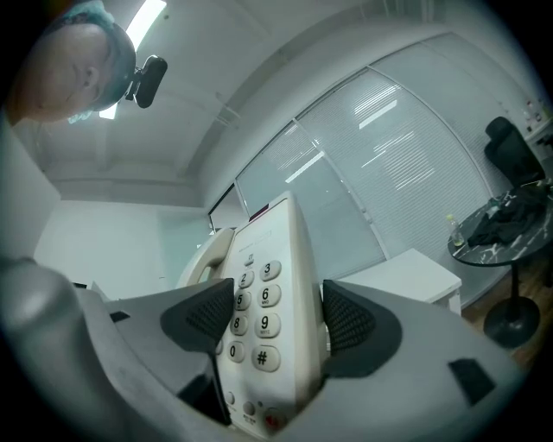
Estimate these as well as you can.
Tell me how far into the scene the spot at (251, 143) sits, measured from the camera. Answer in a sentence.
That's 1.57 meters.
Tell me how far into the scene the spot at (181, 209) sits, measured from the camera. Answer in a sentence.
That's 1.93 meters.
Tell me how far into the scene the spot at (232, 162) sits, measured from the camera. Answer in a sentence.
That's 1.79 meters.
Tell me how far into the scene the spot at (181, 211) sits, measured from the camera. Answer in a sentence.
That's 1.92 meters.
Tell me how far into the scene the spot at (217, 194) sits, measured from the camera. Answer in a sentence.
That's 2.01 meters.
